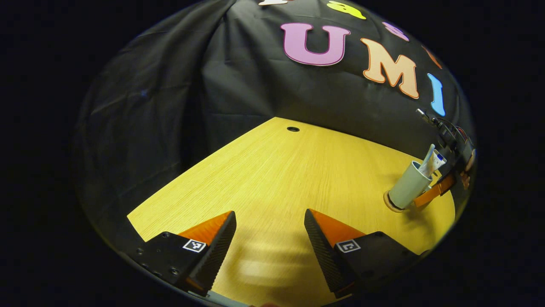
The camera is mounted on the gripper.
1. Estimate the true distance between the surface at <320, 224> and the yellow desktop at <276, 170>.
222 mm.
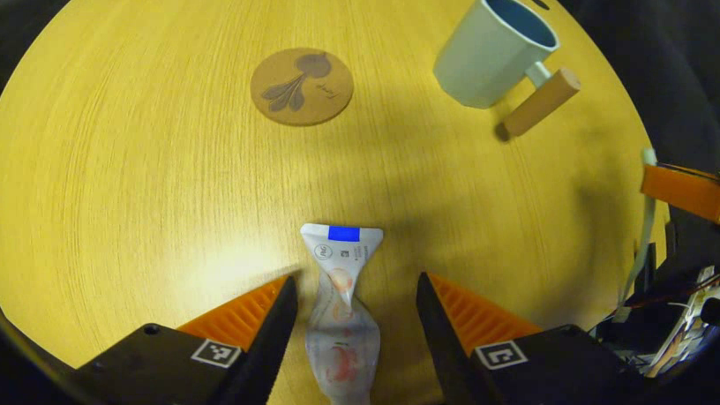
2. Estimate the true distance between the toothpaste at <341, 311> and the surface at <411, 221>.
87 mm.
